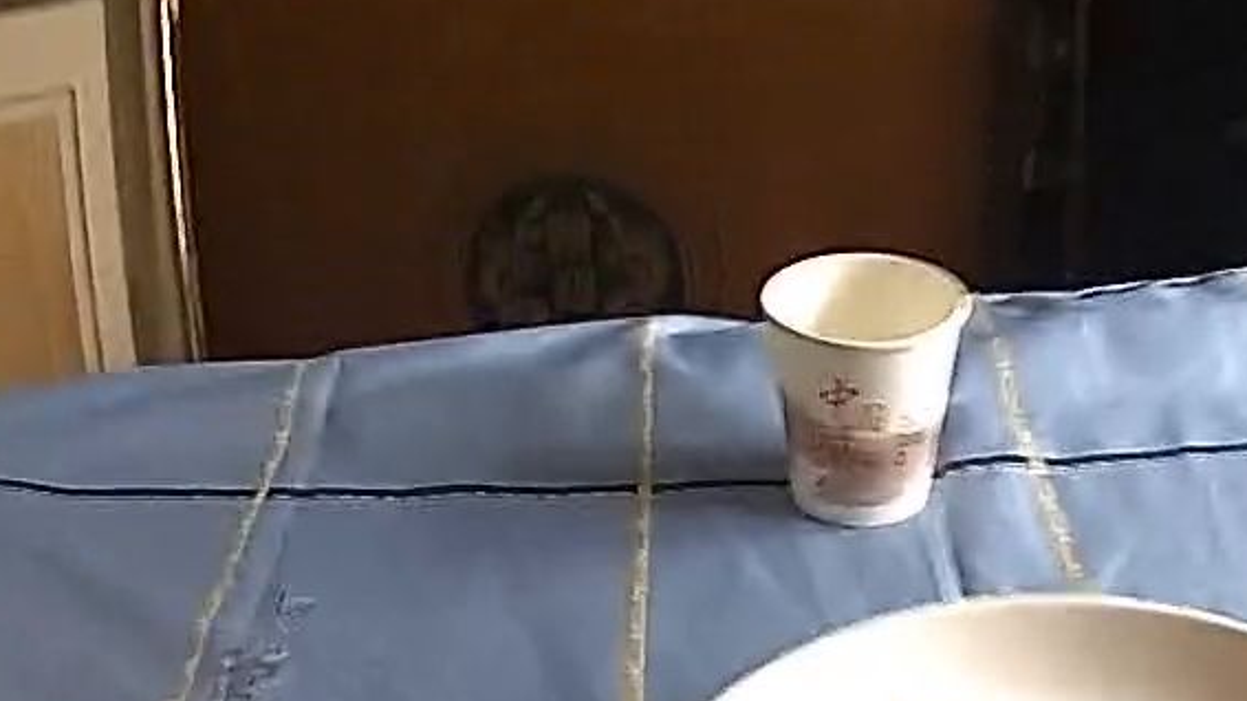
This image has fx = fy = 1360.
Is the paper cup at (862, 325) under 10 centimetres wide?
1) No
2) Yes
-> 2
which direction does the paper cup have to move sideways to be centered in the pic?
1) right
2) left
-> 2
